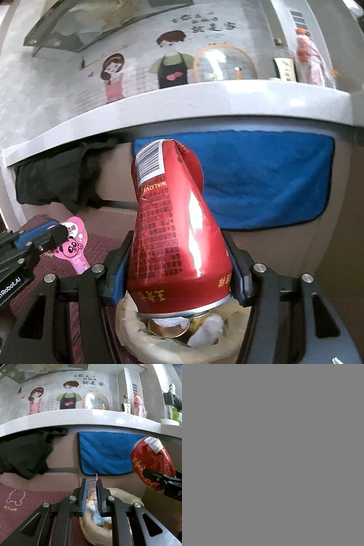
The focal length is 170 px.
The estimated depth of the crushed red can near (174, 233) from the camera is 8 cm.
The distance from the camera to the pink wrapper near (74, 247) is 15 cm.
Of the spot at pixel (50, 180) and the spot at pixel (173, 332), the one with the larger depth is the spot at pixel (50, 180).
